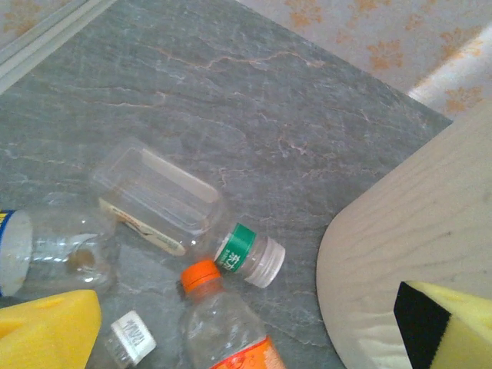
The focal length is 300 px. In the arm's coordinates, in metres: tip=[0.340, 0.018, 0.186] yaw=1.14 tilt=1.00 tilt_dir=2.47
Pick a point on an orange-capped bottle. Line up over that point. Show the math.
Orange-capped bottle: at (224, 324)
Going straight down, the gripper lands at: (172, 330)
Error right in the picture: about 0.030 m
Error up in the picture: about 0.003 m
Picture right, in the arm's axes = (cos(yaw), sin(yaw)) = (cos(1.14), sin(1.14)) = (0.418, 0.909)
Picture up, in the arm's axes = (-sin(yaw), cos(yaw)) = (-0.909, 0.418)
Move = error right * picture right + error up * picture up = 0.030 * (0.418, 0.909) + 0.003 * (-0.909, 0.418) = (0.010, 0.029) m
Target = tip + move = (0.340, 0.018) + (0.010, 0.029) = (0.350, 0.047) m
Distance to move = sqrt(0.010^2 + 0.029^2) = 0.031 m
Already lined up (within 0.02 m)? 0.031 >= 0.02, so no
